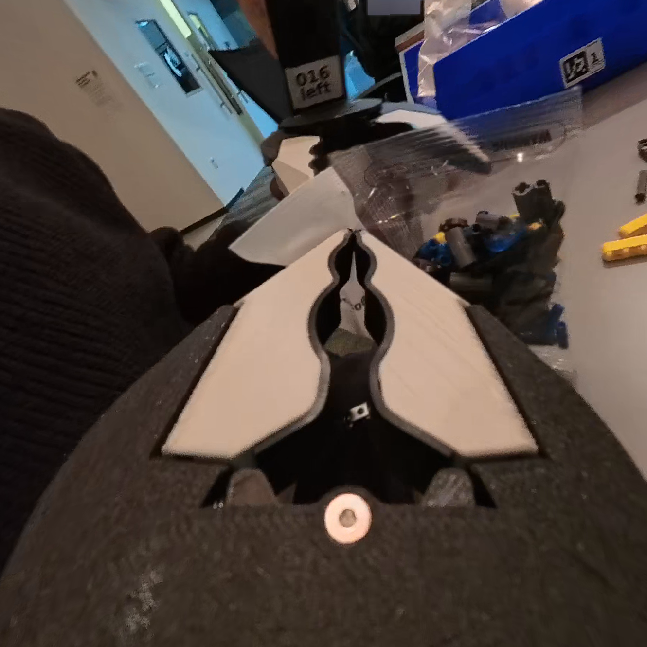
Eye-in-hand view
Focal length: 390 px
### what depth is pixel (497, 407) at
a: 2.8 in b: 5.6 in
a: 2.8 in

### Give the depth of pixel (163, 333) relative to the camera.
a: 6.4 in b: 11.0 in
b: 11.0 in

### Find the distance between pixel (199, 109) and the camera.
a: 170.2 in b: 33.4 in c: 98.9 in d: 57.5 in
a: 170.2 in

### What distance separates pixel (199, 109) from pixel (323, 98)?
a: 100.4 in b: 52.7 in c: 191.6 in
c: 191.6 in

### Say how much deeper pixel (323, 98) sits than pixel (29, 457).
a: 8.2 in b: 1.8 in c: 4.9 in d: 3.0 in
d: 3.0 in

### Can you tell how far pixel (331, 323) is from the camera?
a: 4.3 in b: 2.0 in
a: 4.3 in

